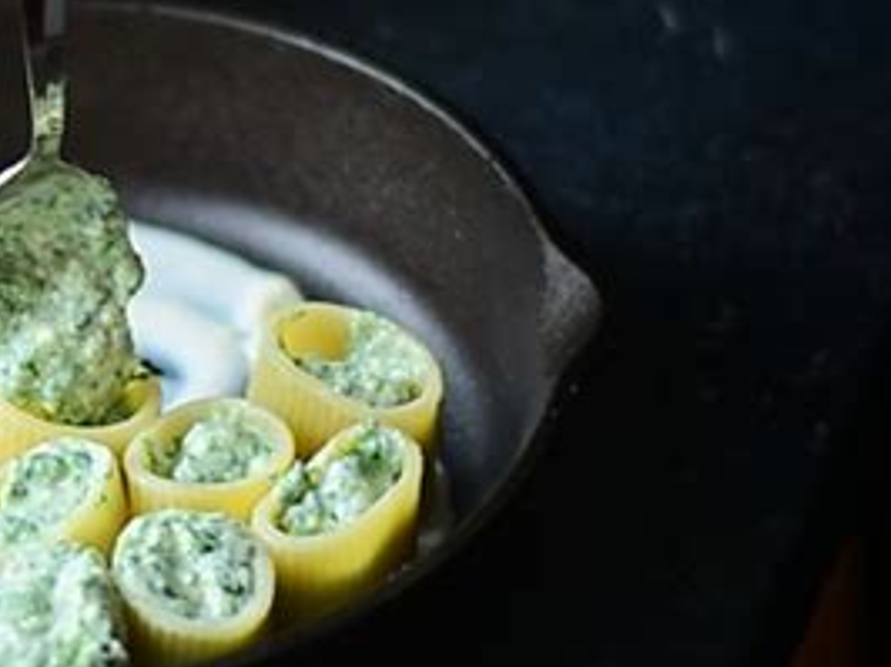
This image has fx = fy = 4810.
What is the maximum extent of the pasta tube at pixel x=339, y=521?
Answer: 3.6 cm.
Give me the width of the pasta tube at pixel x=339, y=521, please.
Answer: 2.4 cm.
Find the distance between the pasta tube at pixel x=339, y=521 and the camera.
Answer: 78.8 cm.
